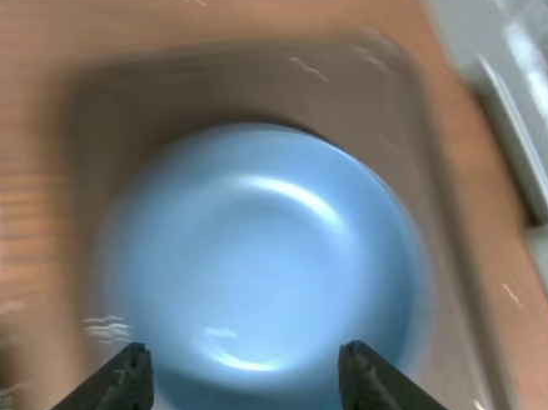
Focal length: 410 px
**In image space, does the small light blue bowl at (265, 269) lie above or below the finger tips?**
above

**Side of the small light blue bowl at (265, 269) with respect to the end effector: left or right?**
right

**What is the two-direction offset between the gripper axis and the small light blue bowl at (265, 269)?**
right by 1.8 centimetres, down by 9.3 centimetres

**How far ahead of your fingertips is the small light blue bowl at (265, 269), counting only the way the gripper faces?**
18.4 centimetres

